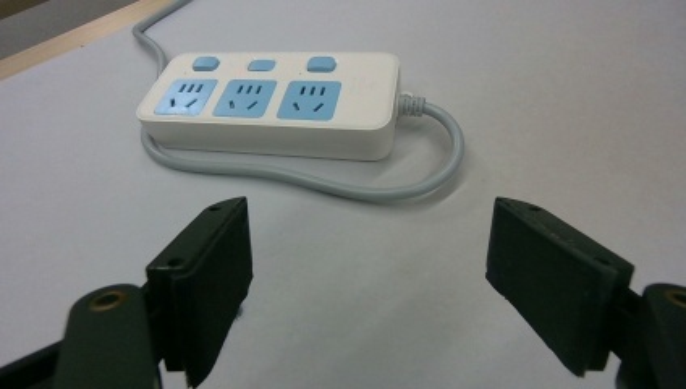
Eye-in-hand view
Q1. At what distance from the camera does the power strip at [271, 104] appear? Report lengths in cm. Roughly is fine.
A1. About 21 centimeters

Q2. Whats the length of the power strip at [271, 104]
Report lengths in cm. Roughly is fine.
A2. About 17 centimeters

